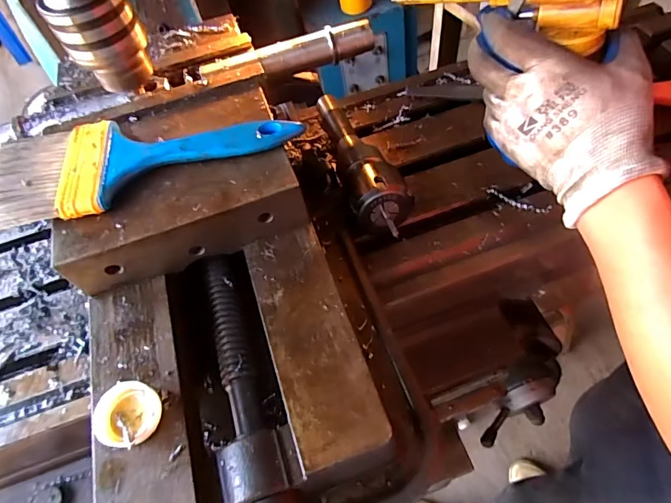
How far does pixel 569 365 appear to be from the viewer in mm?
1258

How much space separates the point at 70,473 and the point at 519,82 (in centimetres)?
47.1

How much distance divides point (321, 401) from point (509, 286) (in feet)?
0.745

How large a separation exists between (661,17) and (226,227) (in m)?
0.541

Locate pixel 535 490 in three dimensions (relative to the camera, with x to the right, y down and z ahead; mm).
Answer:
(307, 365, 661)

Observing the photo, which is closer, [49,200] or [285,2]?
[49,200]

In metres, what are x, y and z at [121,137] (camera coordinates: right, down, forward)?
(-0.141, -0.075, 0.299)

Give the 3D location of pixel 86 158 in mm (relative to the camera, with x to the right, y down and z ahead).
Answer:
(-156, -59, 286)

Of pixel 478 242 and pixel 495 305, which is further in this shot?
pixel 495 305

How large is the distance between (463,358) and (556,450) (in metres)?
0.988

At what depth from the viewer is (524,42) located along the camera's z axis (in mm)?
283

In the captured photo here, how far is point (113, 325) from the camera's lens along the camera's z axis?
0.926 feet

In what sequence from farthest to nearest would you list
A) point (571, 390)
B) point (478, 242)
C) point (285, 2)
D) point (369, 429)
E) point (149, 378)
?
1. point (571, 390)
2. point (285, 2)
3. point (478, 242)
4. point (149, 378)
5. point (369, 429)

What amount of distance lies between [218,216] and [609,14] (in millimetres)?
276

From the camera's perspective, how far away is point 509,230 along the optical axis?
14.34 inches

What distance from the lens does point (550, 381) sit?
529 millimetres

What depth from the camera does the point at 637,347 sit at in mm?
281

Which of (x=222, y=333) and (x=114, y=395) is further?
(x=222, y=333)

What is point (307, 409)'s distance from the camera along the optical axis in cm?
24.0

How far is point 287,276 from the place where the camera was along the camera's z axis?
0.285 m

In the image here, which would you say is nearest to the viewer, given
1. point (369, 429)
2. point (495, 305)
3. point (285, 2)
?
point (369, 429)

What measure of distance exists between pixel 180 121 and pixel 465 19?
4.744 feet

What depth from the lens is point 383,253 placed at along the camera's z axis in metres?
0.369
